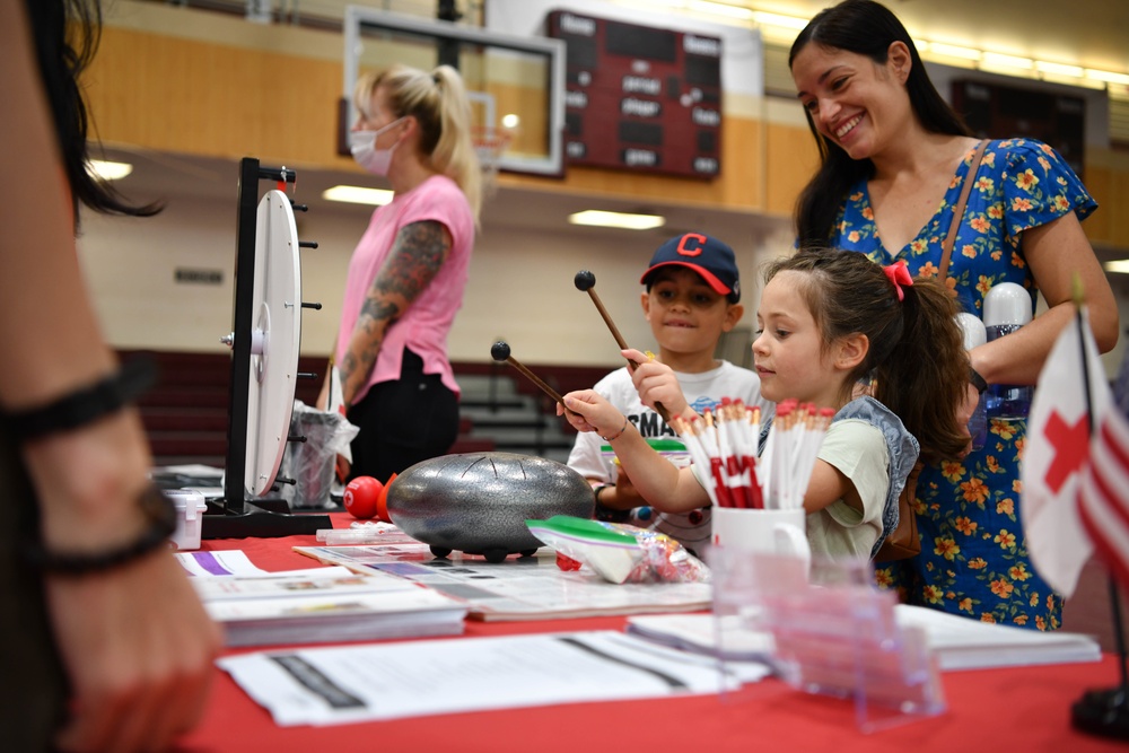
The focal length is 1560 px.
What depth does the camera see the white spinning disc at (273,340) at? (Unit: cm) 199.6
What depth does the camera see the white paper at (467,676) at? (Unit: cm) 124.9
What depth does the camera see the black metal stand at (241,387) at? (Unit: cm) 203.5
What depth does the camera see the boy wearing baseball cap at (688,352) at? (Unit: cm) 257.1
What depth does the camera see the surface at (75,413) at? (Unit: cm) 111.2
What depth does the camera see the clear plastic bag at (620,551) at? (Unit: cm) 155.9
